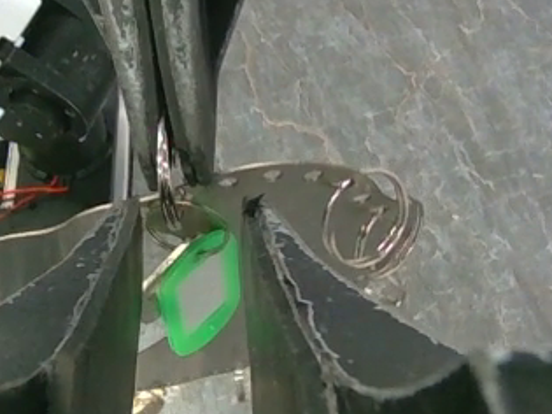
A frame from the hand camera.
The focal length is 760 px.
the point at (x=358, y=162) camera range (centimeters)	56.7
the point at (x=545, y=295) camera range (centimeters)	53.0
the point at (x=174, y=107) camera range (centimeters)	13.6
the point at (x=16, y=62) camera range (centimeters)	40.8
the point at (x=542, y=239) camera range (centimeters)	54.8
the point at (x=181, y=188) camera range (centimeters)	14.2
